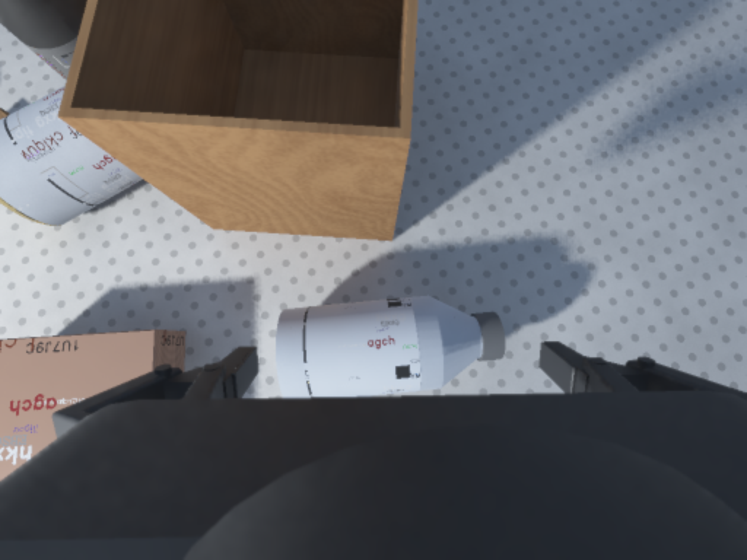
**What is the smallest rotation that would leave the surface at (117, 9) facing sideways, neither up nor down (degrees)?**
0 degrees

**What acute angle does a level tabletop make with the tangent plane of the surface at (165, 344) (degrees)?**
90 degrees

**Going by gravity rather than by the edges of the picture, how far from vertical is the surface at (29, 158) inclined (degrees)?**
60 degrees

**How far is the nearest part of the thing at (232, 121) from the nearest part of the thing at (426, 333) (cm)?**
4.7 cm

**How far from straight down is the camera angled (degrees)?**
11 degrees

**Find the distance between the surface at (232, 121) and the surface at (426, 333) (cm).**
13.6 cm

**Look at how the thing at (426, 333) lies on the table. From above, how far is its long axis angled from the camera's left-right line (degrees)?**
5 degrees

